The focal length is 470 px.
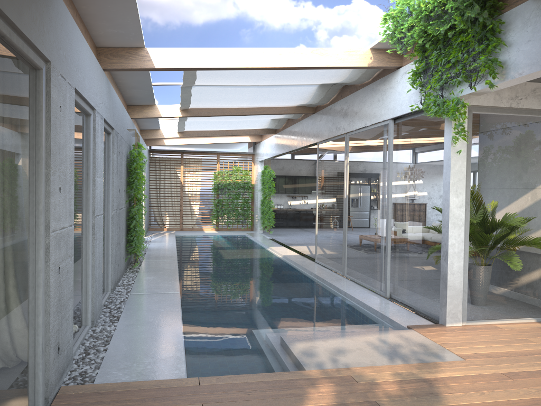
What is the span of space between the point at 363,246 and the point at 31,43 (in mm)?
6270

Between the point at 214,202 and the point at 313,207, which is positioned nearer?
the point at 214,202

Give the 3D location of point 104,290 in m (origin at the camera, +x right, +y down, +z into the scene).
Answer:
(-2.39, 1.26, 6.75)

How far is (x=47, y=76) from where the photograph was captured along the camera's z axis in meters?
3.34

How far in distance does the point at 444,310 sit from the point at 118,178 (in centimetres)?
527

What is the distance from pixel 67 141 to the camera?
3.90m

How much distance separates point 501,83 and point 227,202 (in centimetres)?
1433

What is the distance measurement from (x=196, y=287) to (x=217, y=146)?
435 inches

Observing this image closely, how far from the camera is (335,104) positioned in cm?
949

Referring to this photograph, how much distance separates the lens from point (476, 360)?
14.7 ft

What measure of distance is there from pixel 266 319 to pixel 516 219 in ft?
11.2

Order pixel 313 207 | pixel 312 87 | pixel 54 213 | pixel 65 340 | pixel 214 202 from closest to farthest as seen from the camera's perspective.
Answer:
pixel 54 213, pixel 65 340, pixel 312 87, pixel 214 202, pixel 313 207

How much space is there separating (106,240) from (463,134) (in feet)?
16.5

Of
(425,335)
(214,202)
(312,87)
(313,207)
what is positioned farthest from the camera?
(313,207)

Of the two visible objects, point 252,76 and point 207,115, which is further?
point 207,115

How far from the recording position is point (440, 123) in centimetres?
594

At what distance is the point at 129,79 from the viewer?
770cm

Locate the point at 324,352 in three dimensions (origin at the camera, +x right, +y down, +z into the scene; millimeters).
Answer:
(535, 1479, 4627)

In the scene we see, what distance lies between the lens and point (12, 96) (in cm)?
277

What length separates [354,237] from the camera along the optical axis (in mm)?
8459

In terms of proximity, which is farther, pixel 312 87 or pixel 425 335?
pixel 312 87

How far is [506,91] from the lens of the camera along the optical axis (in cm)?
568

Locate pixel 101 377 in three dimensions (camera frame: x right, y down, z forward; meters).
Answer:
(-1.43, 1.47, 3.95)
